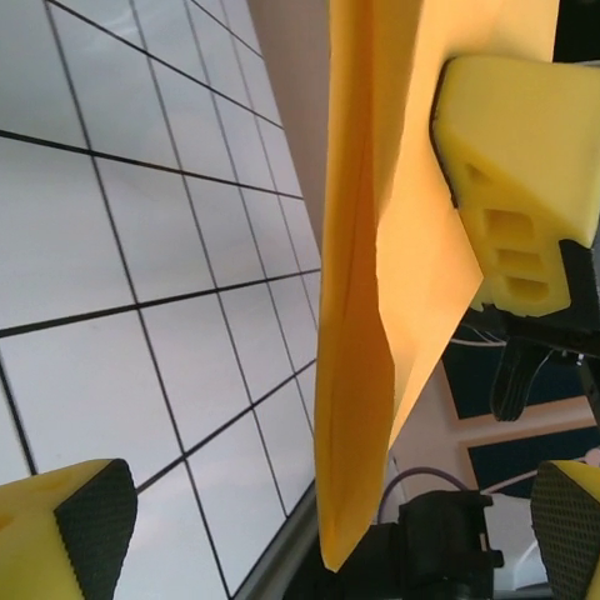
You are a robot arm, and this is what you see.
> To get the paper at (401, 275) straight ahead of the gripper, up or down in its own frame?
up
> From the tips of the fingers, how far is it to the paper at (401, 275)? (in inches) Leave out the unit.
1.6
